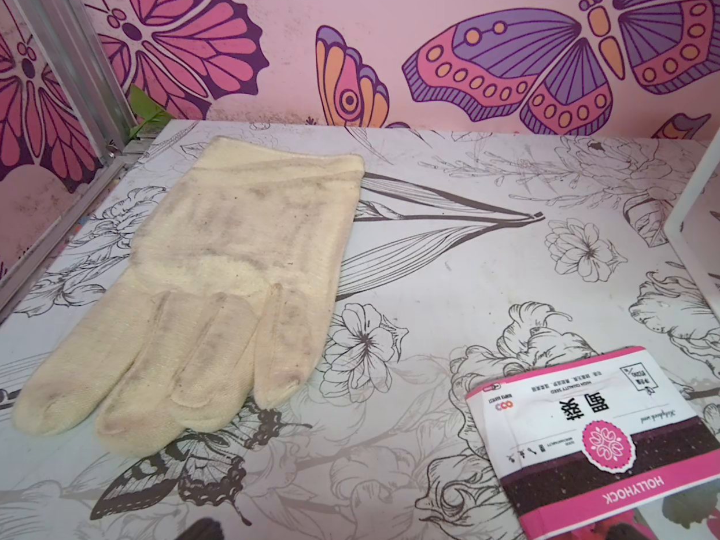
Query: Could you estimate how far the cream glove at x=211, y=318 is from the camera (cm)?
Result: 21.2 centimeters
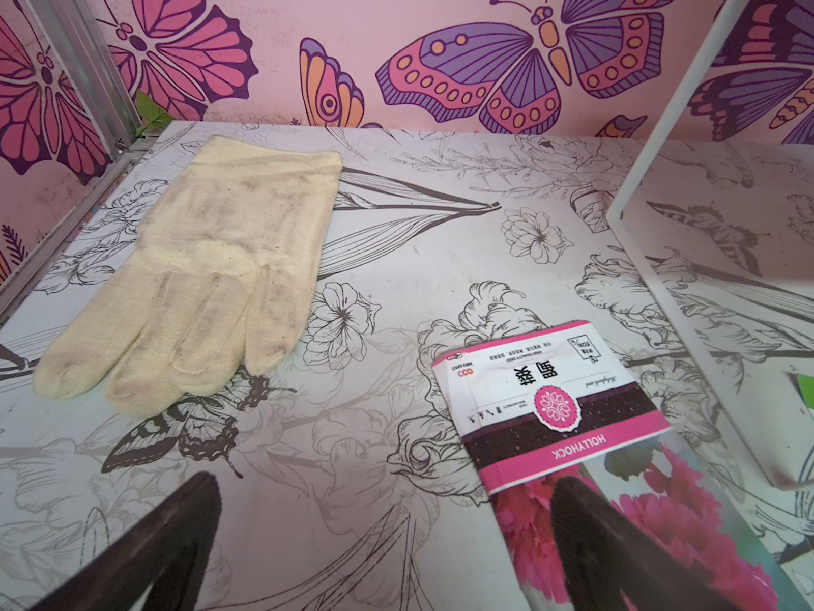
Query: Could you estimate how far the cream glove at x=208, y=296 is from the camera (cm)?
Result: 21.3 centimeters
